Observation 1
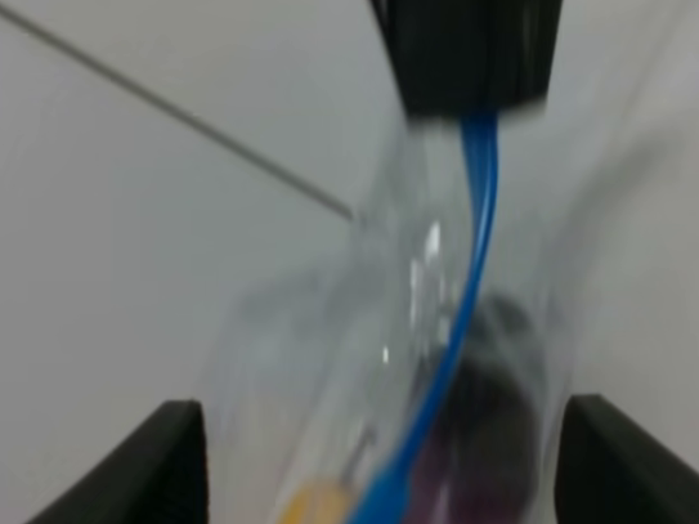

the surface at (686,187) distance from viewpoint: 0.282 m
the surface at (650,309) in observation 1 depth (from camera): 0.265 m
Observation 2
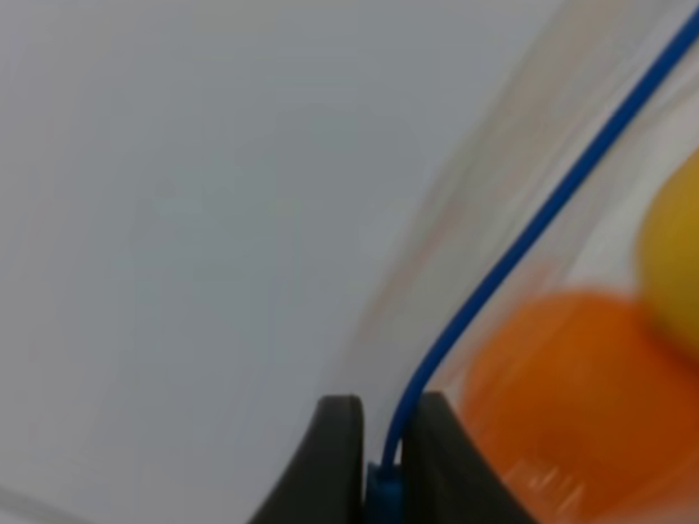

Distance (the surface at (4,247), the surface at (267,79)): 0.111 m
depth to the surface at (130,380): 0.286 m
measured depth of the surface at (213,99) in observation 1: 0.394 m
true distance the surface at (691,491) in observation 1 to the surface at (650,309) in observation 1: 0.185 m
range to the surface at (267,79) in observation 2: 0.290 m
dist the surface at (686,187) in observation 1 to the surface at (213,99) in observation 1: 0.228 m
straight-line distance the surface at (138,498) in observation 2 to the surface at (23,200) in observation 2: 0.115 m
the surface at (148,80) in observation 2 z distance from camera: 0.285 m
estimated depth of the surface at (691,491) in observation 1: 0.092 m
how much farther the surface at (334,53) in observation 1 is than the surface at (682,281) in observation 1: 0.156 m
